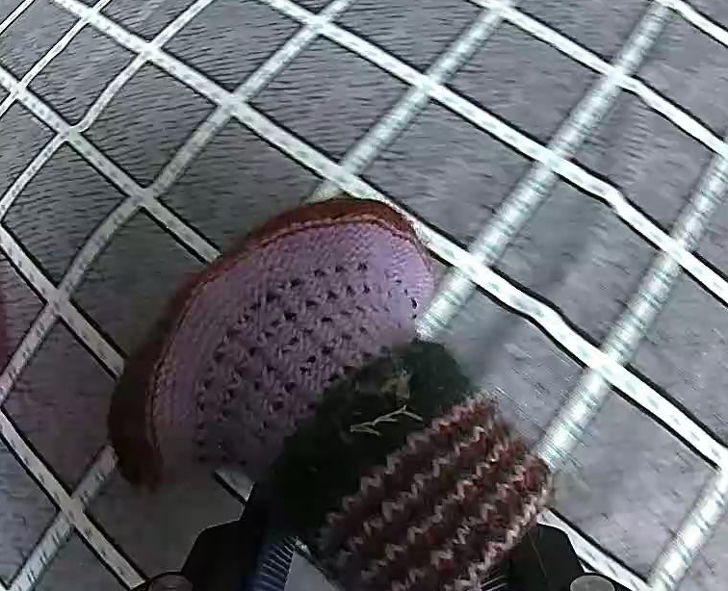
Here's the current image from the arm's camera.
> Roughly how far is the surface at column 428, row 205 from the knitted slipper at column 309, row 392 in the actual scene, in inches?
About 3.1 inches.
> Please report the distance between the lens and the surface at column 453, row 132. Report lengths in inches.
About 6.1 inches.
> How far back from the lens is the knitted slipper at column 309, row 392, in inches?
About 3.2 inches.
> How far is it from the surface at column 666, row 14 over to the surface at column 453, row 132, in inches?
About 3.3 inches.
